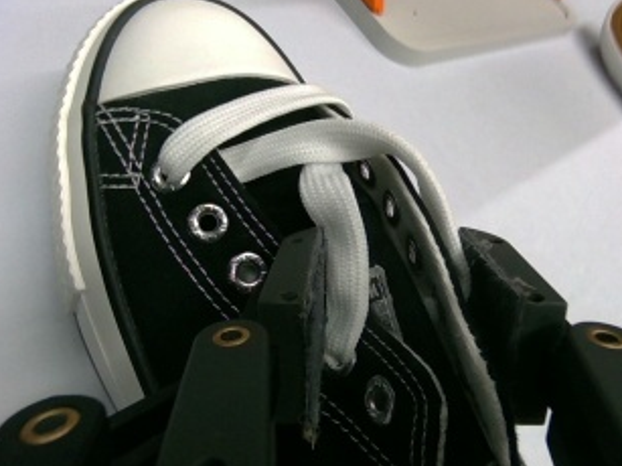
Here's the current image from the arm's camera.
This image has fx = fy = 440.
the shoe seen at (175, 195) depth value: 112 millimetres
camera-nearest of point (195, 215) and point (525, 110): point (195, 215)
point (250, 223) depth value: 97 millimetres
point (515, 102) depth value: 271 millimetres
point (505, 252) distance from viewpoint: 86 millimetres
depth order point (357, 321) vs point (568, 185) - farther: point (568, 185)
